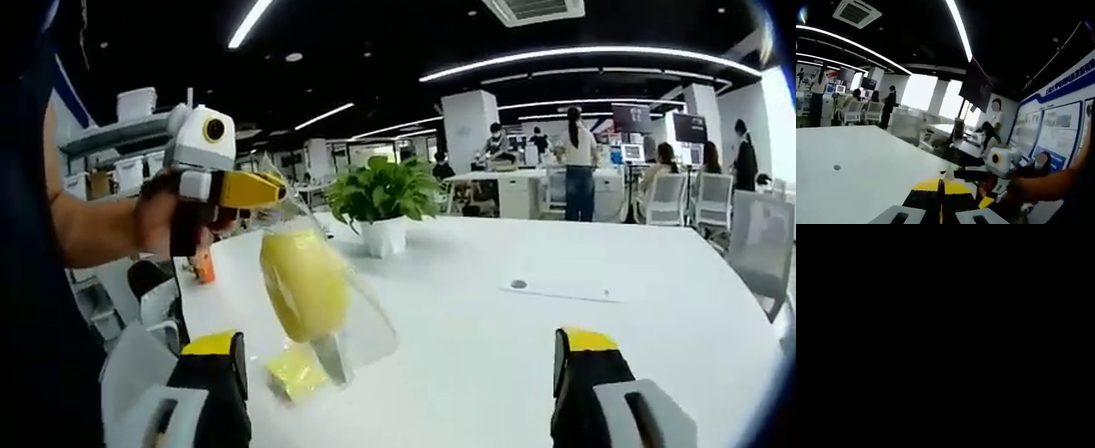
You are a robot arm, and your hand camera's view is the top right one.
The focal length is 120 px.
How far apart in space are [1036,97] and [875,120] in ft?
14.913

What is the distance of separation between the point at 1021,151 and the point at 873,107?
156.07 inches

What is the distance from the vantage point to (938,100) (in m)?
5.282

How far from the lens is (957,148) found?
0.925 m

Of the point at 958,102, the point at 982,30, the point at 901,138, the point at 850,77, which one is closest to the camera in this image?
the point at 901,138

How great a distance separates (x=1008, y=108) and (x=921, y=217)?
4.816 meters

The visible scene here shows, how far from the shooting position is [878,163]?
501mm

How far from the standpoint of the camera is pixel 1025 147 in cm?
217.0

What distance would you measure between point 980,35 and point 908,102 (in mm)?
4589

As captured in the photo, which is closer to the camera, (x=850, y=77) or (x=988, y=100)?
(x=988, y=100)

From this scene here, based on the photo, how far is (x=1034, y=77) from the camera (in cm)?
257.7

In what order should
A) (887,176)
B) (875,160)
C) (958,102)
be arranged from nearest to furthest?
(887,176) < (875,160) < (958,102)

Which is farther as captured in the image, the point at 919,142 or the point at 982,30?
the point at 982,30

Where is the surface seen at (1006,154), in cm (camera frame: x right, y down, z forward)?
(14.7, 9.7, 23.1)

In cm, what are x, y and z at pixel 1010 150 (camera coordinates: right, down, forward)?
(16.2, 9.0, 23.9)

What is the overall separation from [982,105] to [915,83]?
506.4cm

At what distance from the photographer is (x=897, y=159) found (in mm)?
631

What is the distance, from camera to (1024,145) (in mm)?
2274

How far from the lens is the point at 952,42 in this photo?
2.761m

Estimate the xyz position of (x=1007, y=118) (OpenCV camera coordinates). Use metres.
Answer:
(2.442, 0.177, 4.079)

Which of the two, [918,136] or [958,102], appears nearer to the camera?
[918,136]

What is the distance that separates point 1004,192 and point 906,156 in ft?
2.221

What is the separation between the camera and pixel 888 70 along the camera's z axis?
5.946 meters
